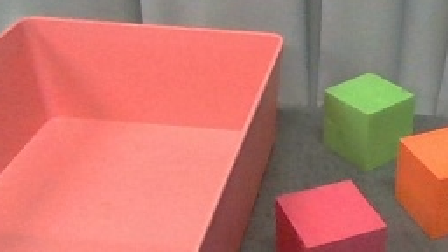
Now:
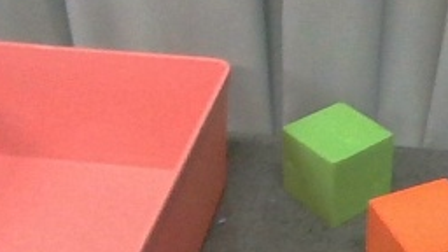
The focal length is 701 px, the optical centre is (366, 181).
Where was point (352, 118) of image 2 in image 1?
[381, 83]
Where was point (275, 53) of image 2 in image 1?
[312, 36]
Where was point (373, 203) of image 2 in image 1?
[404, 141]
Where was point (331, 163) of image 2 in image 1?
[367, 115]
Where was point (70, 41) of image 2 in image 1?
[139, 27]
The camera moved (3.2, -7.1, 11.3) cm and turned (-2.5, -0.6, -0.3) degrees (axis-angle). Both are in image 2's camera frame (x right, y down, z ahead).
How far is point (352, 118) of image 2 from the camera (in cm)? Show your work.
In image 1: (381, 83)
Lens distortion: small
With the camera's turn undone = (381, 83) rotated by (2.5, 0.6, 0.3) degrees = (389, 52)
Parallax in y = 52 − 118 = -66 px
Pixels from centre = 52 − 181 = -129 px
Depth = (focal length × move down − pixels from centre × move ahead) / parallax = (701 × (-7.1) − (-129) × 11.3) / (-66) = (-4977.1 − (-1457.7)) / (-66) = -3519.4 / (-66) = 53.3 cm
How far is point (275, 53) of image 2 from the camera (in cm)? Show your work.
In image 1: (312, 36)
Lens distortion: small
With the camera's turn undone = (312, 36) rotated by (2.5, 0.6, 0.3) degrees = (320, 4)
Parallax in y = 4 − 53 = -49 px
Pixels from centre = 4 − 181 = -177 px
Depth = (focal length × move down − pixels from centre × move ahead) / parallax = (701 × (-7.1) − (-177) × 11.3) / (-49) = (-4977.1 − (-2000.1)) / (-49) = -2977 / (-49) = 60.8 cm
